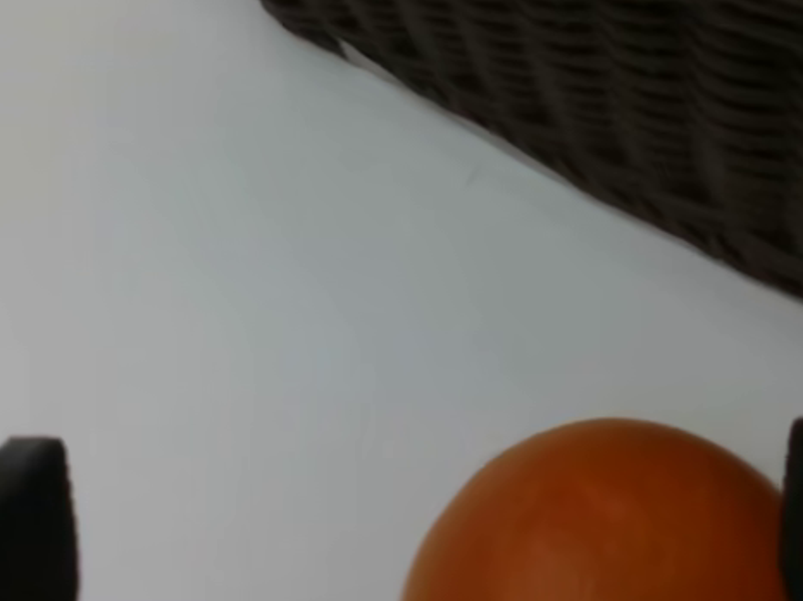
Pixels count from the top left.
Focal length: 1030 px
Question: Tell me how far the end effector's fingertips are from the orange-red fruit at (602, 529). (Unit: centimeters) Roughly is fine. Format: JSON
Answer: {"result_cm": 3}

